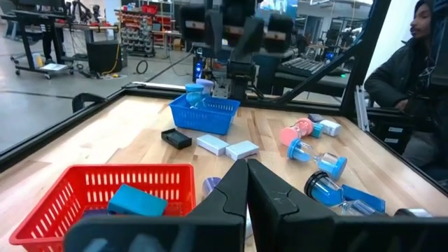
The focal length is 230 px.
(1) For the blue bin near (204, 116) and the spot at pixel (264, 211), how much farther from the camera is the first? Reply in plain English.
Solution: It's 17.4 inches farther away.
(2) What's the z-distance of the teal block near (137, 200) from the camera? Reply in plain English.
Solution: Around 10.8 inches.
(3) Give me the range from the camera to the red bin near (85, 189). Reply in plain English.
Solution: It's roughly 11.2 inches from the lens.
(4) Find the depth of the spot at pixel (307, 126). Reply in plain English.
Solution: I'd estimate 21.9 inches.
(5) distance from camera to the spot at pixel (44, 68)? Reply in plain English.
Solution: That's 139.1 inches.
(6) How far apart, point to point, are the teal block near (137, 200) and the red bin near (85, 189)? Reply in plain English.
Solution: My estimate is 2.8 inches.
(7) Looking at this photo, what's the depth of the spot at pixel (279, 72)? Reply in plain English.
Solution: It's 39.9 inches away.
